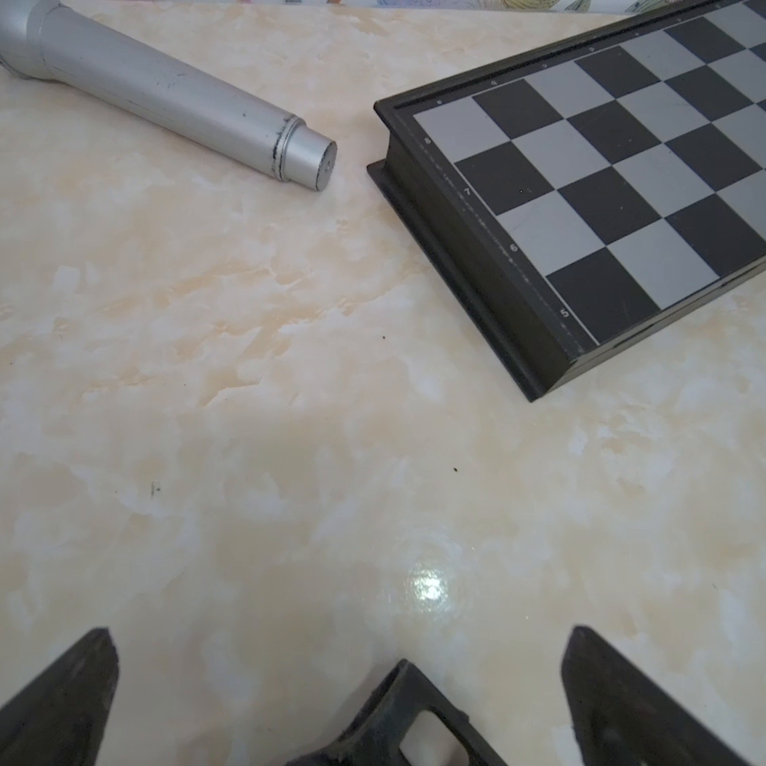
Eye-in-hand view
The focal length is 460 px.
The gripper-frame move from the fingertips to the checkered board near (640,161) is 14.3 centimeters right, 8.3 centimeters up and 18.0 centimeters forward.
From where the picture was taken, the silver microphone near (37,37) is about 23.8 centimeters away.
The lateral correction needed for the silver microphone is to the left.
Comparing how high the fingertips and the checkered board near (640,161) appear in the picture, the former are lower.
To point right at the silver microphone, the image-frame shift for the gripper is up.
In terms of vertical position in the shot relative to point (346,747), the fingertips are further up.
